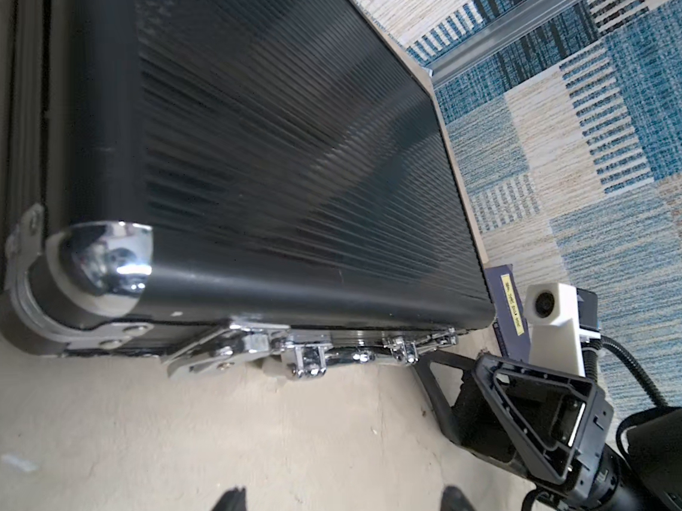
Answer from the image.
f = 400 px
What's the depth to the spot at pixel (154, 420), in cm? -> 14.4 centimeters
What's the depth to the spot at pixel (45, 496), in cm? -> 11.3 centimeters
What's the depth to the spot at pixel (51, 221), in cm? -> 9.3 centimeters
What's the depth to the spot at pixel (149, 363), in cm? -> 14.9 centimeters
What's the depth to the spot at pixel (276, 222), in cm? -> 14.0 centimeters
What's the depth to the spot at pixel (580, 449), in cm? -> 22.9 centimeters
